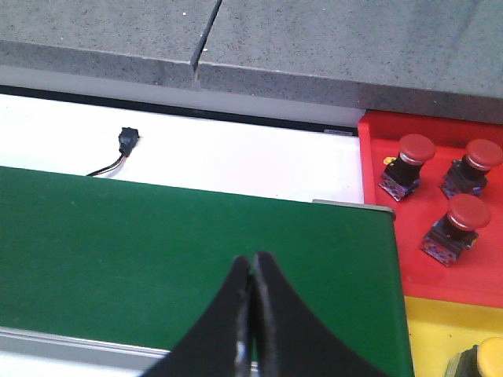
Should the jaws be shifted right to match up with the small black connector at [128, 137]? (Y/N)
N
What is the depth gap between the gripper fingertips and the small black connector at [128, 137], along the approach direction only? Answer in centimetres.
approximately 38 cm
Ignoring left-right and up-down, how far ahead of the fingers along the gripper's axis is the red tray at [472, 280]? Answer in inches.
approximately 9 in
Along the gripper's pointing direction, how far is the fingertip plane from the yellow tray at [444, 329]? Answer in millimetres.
approximately 197 mm
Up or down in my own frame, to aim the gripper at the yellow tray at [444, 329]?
down
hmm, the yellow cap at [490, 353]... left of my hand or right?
right
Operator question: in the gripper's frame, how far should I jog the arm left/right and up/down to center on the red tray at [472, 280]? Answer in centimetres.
right: 22 cm, down: 16 cm
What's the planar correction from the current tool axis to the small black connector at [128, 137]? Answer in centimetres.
left: 16 cm, down: 5 cm
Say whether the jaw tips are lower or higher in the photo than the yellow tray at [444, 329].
higher
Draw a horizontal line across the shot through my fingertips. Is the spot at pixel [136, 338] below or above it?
below
